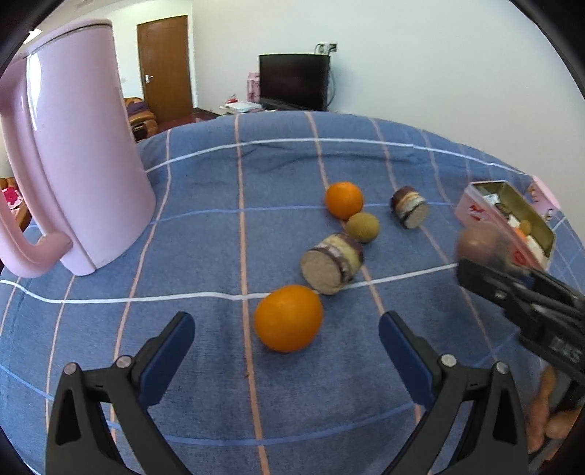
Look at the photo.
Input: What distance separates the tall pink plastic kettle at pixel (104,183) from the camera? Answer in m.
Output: About 0.13 m.
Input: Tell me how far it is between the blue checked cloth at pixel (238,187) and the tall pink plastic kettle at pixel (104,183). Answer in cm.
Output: About 13 cm.
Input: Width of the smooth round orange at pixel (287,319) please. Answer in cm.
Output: About 4 cm.
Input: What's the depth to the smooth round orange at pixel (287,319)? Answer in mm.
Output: About 107 mm.
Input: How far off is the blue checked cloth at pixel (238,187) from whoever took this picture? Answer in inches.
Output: About 9 in.
